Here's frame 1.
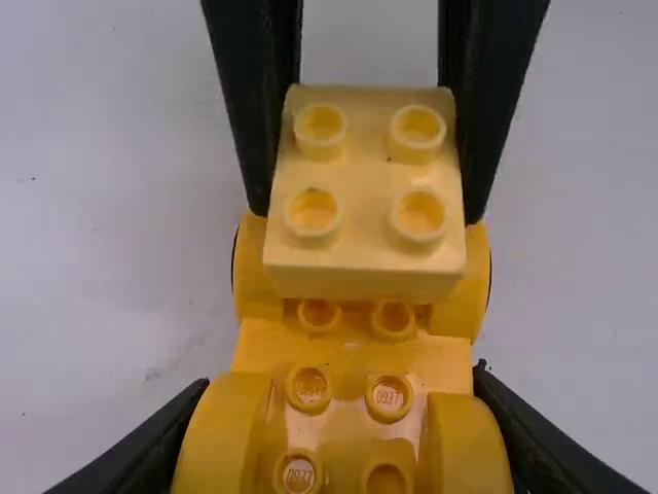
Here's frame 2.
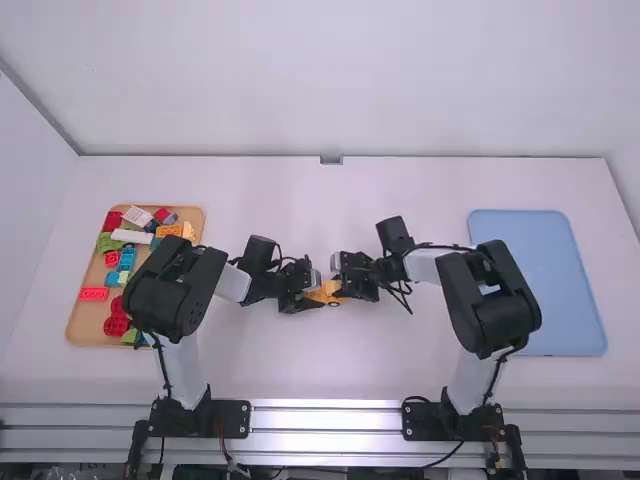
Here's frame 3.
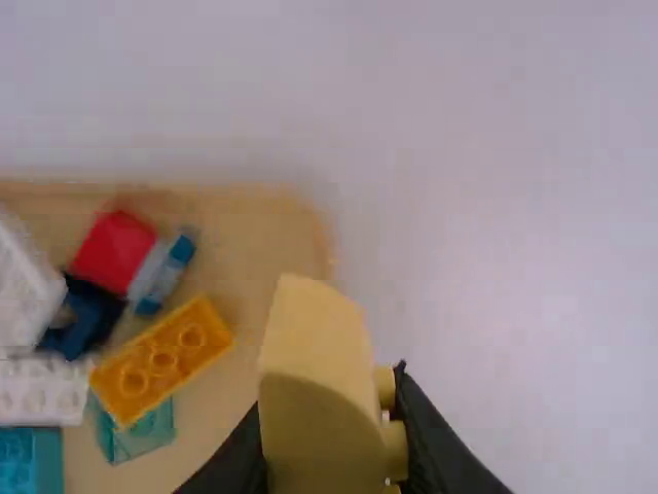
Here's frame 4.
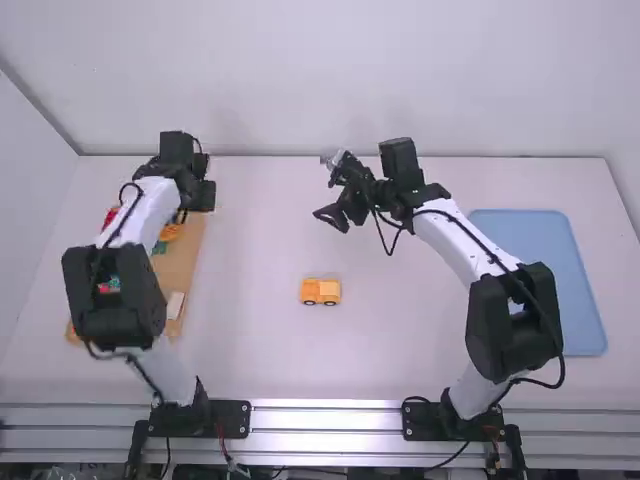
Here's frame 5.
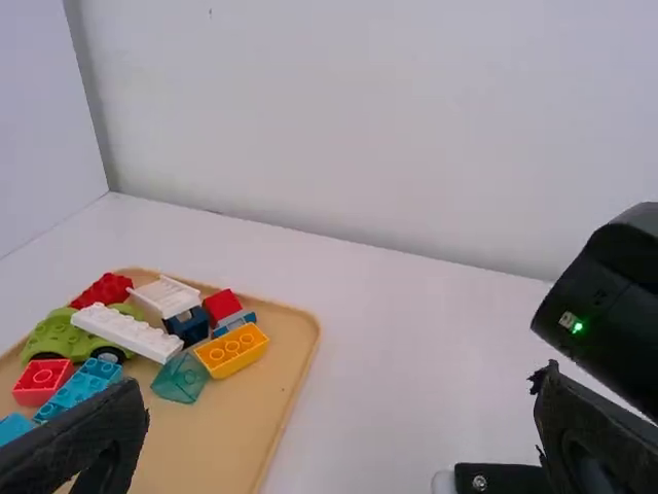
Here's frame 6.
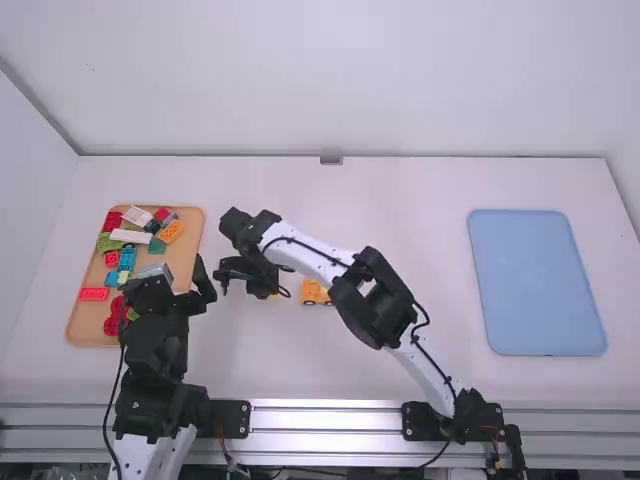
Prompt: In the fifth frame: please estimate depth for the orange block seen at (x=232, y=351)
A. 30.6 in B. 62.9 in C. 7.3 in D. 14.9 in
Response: D

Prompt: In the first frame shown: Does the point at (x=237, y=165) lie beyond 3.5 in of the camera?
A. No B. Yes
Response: B

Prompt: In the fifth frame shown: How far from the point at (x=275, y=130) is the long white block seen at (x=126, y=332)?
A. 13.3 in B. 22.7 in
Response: A

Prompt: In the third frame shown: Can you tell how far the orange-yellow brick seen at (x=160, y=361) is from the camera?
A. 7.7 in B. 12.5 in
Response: A

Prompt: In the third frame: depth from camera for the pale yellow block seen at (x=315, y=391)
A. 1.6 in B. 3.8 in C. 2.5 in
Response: C

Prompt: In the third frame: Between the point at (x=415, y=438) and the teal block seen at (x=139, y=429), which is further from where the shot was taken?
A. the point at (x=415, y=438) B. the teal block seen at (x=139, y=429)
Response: B

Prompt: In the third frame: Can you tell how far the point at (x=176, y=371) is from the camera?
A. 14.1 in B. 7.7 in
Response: B

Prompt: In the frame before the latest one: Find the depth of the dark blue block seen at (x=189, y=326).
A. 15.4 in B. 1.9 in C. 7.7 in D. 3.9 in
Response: A

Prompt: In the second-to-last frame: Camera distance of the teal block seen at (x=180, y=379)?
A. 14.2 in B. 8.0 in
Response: A

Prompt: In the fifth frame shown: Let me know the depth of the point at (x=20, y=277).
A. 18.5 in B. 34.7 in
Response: A

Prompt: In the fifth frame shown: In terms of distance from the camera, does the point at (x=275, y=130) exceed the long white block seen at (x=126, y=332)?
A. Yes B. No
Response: A

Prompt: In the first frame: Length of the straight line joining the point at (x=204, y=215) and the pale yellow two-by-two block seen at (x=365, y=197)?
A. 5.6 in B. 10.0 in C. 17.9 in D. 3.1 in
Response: D

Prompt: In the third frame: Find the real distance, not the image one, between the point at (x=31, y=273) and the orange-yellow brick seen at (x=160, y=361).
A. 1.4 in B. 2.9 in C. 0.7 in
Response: B

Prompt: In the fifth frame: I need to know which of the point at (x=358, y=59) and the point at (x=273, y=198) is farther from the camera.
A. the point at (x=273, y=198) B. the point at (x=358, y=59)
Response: A

